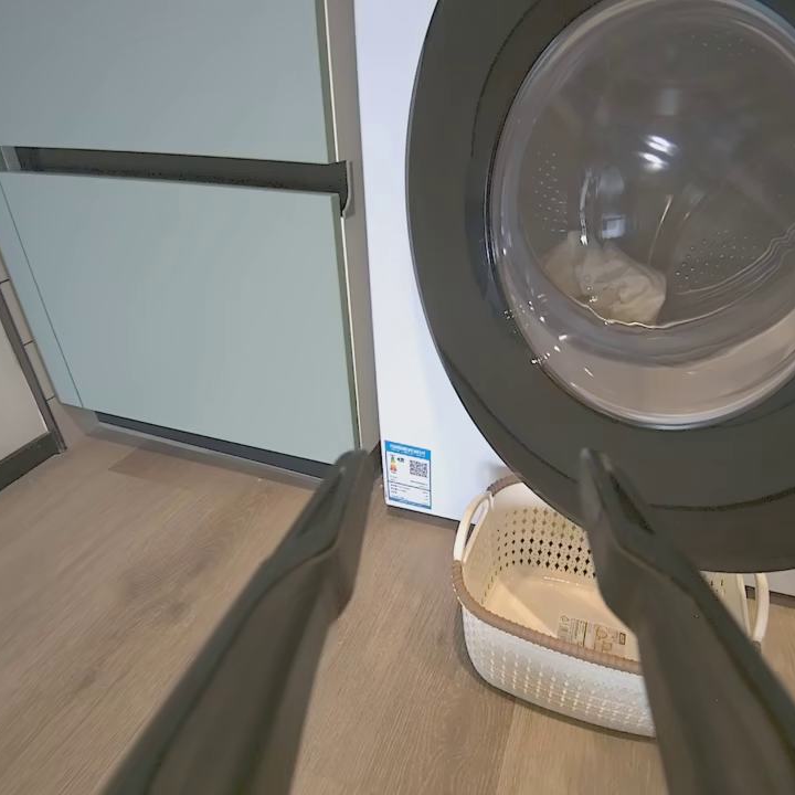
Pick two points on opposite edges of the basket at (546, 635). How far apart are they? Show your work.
Real size ≈ 25.5 cm
Opposite edges: (479, 495), (587, 721)
Size in the image = √((587 - 479)² + (721 - 495)²) = 250 px
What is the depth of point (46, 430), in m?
0.956
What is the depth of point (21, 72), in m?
0.589
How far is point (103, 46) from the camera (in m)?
0.545
